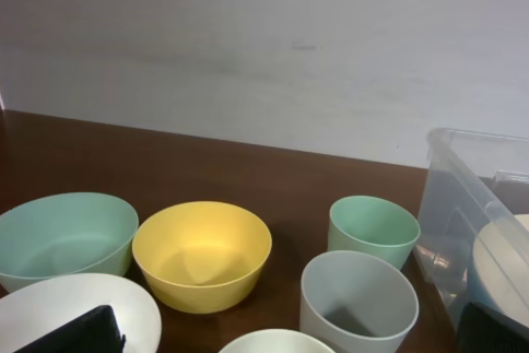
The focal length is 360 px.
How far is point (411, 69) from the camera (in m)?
0.542
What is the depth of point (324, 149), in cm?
62.0
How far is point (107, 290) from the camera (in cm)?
25.5
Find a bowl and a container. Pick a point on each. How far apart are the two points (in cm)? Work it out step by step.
Bowl: pixel (202, 242), depth: about 36.9 cm
Container: pixel (500, 176), depth: about 38.9 cm
Offset across the image: about 32.9 cm
Depth offset = 38.9 - 36.9 = 2.0 cm
Distance = sqrt(offset across the image^2 + depth offset^2) = sqrt(32.9^2 + 2.0^2) = 33.0 cm
